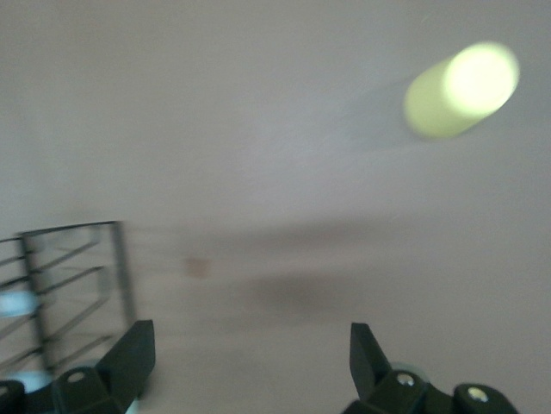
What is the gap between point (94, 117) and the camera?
393 millimetres

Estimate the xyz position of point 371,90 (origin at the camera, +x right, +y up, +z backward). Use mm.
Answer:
(101, 126, -357)

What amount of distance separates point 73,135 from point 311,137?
28.5cm

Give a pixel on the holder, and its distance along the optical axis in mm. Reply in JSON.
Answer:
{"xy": [73, 285], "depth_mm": 416}

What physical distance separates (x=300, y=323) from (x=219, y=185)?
0.609 feet

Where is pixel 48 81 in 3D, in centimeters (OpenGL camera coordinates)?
(-27.5, 15.2, -39.6)

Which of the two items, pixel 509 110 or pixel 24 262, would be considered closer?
pixel 509 110

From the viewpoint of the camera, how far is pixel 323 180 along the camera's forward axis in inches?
14.59

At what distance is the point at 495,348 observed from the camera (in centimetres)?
36.6

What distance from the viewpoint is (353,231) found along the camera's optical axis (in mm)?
372

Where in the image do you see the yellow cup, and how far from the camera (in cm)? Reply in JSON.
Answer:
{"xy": [461, 89], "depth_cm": 27.5}

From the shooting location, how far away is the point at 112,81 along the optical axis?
387mm

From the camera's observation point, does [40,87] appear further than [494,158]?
Yes

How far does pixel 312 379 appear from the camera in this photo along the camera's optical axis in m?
0.392

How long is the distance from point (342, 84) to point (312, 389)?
13.83 inches

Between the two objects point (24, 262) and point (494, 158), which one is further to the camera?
point (24, 262)

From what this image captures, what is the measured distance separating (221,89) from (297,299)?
255 mm

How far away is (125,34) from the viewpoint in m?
0.380

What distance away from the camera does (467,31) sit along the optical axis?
34.2 cm
